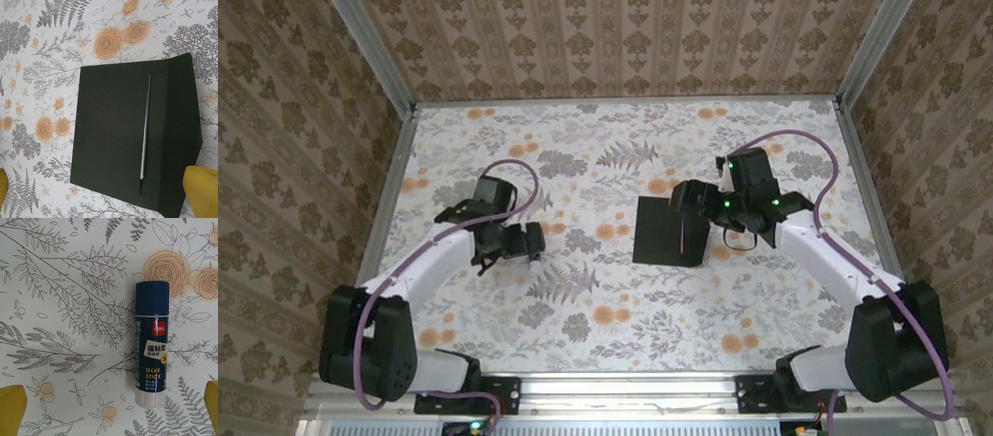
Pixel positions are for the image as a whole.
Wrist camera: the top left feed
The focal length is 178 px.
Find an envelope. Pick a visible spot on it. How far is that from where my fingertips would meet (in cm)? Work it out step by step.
Where the fingertips would meet: at (95, 176), depth: about 9.3 cm
Envelope: at (110, 136), depth: about 23.6 cm
Forward = object depth - fingertip depth = 23.6 - 9.3 = 14.3 cm
Right of the fingertips: about 2.1 cm
Down from the fingertips: about 0.1 cm
Distance = sqrt(forward^2 + right^2 + down^2) = sqrt(14.3^2 + 2.1^2 + 0.1^2) = 14.5 cm
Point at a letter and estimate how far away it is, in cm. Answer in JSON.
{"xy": [143, 156], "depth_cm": 20.9}
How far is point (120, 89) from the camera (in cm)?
23.3
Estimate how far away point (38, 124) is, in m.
0.312
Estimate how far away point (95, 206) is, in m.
0.242
